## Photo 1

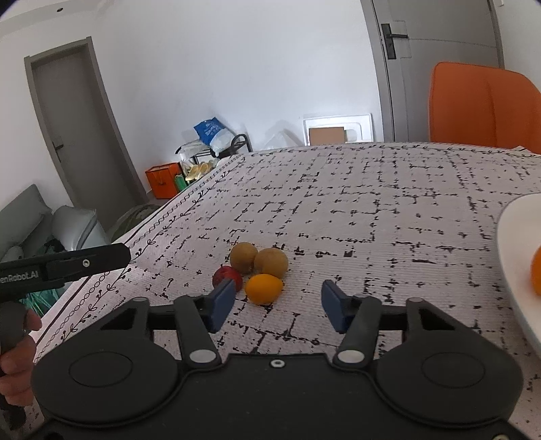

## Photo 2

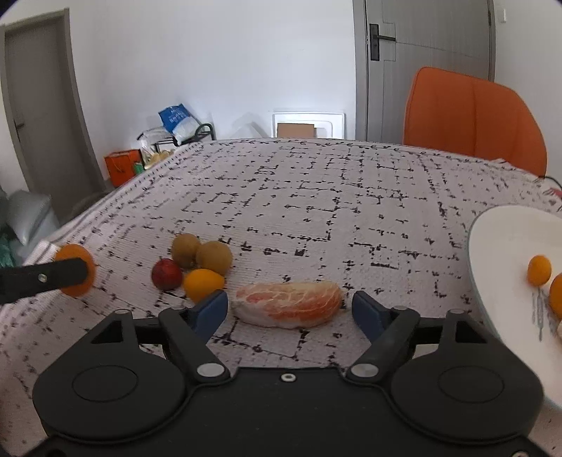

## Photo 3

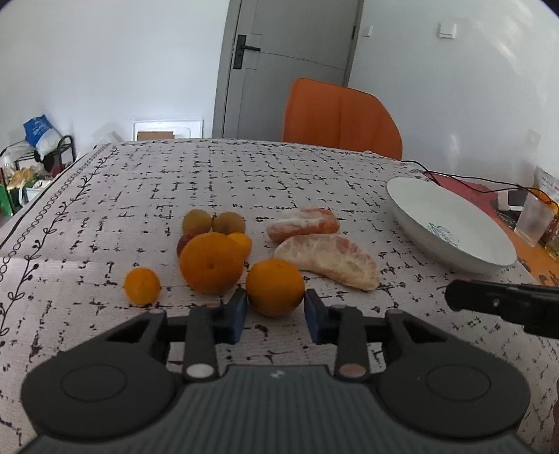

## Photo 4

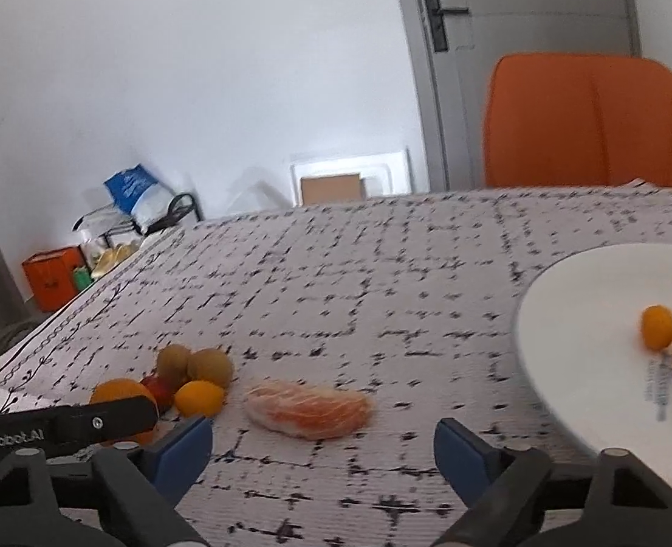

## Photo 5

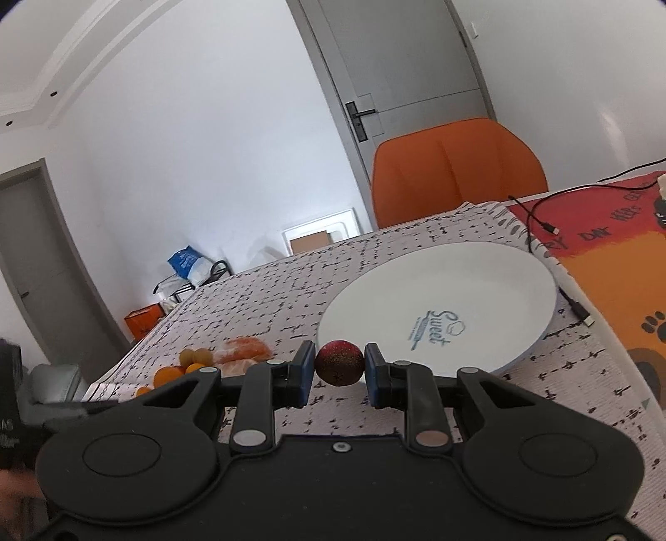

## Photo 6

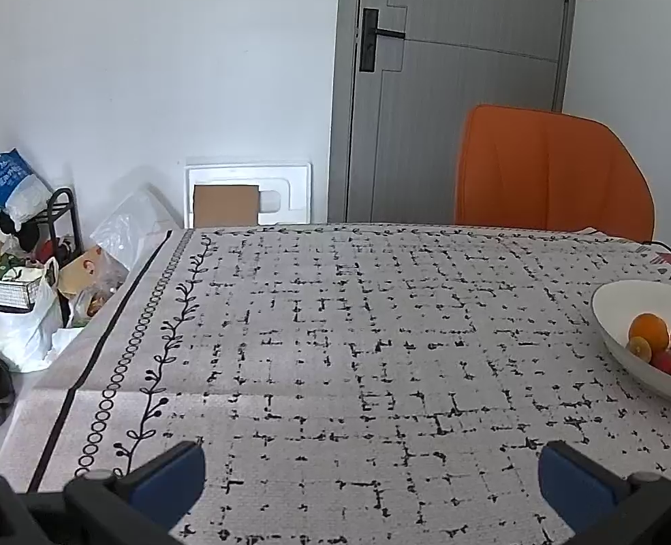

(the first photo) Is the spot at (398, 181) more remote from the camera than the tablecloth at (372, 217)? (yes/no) Yes
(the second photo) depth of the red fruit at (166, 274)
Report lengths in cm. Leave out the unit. 17.6
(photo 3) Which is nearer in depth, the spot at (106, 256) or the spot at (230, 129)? spot at (106, 256)
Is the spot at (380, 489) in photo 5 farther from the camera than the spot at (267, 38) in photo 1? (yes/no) No
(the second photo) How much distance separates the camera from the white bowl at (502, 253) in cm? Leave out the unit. 15.8
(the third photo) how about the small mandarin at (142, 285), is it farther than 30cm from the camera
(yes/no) No
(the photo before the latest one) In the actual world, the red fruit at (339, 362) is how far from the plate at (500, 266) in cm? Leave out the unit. 22.2
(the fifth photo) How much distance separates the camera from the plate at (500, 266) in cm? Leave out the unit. 27.4
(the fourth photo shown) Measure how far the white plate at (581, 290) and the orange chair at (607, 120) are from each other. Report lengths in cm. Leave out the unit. 60.2
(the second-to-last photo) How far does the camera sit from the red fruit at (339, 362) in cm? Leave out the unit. 12.0
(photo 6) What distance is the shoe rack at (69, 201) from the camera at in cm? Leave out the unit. 177.7
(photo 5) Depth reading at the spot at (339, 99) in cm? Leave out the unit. 152.5
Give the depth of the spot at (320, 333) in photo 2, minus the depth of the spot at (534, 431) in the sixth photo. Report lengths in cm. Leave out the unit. -17.5
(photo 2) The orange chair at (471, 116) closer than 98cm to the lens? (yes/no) Yes
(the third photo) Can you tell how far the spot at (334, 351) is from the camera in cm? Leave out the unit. 14.8
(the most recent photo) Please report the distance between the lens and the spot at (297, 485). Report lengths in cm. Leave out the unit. 27.8
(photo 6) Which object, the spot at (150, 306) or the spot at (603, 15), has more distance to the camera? spot at (603, 15)
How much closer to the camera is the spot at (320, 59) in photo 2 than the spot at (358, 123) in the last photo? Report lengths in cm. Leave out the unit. 48.5
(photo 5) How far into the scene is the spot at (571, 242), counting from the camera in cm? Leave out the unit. 31.3
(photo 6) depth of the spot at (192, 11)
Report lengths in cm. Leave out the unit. 158.3
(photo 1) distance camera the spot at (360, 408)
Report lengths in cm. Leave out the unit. 3.9
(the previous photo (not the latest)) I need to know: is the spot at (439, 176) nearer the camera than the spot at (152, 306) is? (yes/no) Yes
